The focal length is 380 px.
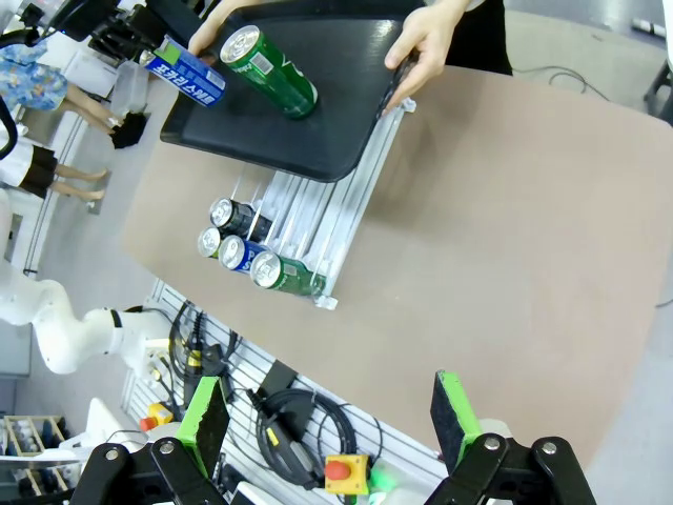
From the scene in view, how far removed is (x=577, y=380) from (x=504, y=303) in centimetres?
15.4

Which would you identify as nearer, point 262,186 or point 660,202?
point 660,202

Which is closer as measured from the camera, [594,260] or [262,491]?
[594,260]

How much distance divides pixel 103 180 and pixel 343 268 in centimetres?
320.7

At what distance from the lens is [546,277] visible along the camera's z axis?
1.566 feet

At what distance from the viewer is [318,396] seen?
74.8cm

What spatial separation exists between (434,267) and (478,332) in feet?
0.382

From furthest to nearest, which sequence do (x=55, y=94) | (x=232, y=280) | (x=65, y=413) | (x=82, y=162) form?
(x=82, y=162) → (x=65, y=413) → (x=55, y=94) → (x=232, y=280)

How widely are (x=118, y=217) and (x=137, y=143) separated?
2.054 feet

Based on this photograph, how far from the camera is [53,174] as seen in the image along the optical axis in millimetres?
2423

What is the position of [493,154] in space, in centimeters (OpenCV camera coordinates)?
(23.9, -16.7, 54.0)

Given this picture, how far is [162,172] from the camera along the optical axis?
930mm

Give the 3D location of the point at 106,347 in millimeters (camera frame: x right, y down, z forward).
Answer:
(-576, 211, 817)

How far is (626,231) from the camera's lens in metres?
0.430

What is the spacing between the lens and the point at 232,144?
20.22 inches

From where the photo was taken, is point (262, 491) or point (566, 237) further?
point (262, 491)

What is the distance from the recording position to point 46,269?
3341mm

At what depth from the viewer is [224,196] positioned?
2.592ft

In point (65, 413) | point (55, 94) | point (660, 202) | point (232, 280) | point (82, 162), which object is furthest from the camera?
point (82, 162)

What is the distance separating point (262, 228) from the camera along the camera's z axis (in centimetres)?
67.7

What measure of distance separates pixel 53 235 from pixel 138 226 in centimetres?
358.7

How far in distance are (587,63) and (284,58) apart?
1588 mm

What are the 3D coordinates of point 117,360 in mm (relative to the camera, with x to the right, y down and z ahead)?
(-1579, 697, 2364)
